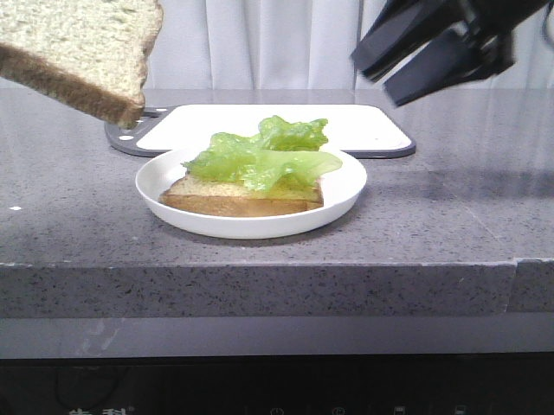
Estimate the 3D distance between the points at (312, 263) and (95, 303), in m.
0.14
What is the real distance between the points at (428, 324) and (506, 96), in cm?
71.8
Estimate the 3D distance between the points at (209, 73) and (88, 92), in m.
0.67
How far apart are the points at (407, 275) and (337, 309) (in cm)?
4.9
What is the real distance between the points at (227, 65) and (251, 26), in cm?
9.7
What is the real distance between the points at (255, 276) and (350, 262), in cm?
5.8
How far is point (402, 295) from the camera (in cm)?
26.8
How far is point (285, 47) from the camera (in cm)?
82.6
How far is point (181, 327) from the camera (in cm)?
30.0
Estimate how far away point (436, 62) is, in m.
0.34
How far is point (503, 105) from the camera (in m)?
0.85
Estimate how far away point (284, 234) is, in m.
0.28
